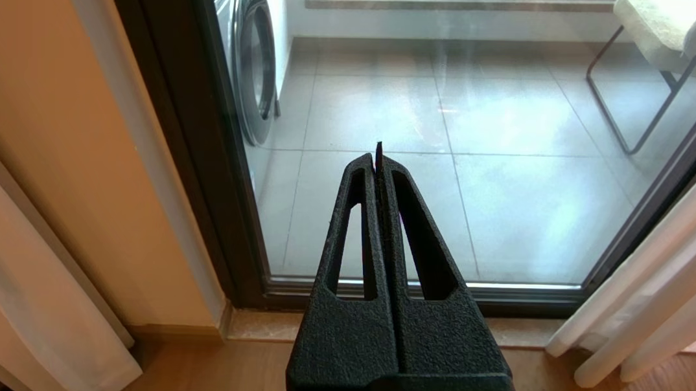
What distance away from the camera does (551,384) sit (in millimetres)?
1016

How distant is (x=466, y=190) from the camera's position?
886 millimetres

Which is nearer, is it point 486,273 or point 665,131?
point 665,131

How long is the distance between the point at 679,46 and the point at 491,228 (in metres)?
0.48

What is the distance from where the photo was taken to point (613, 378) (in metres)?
1.04

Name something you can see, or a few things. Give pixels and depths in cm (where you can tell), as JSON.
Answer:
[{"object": "door glass", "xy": [475, 181]}, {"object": "chair", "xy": [663, 32], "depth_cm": 62.7}]

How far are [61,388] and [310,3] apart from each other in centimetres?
82.9

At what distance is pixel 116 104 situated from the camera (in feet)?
1.85

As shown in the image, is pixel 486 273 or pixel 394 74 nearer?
pixel 394 74

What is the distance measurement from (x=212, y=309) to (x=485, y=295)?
68.8 cm

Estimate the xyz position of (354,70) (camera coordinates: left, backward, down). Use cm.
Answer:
(-1.0, -69.4, -20.5)

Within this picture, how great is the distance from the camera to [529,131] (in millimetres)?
768

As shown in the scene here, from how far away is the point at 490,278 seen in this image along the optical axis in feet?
3.68

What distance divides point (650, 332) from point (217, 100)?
2.907 feet

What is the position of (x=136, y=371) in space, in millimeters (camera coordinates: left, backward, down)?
(497, -979, 415)

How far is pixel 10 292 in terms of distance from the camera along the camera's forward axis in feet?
2.11

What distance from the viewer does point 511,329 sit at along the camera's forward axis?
43.21 inches
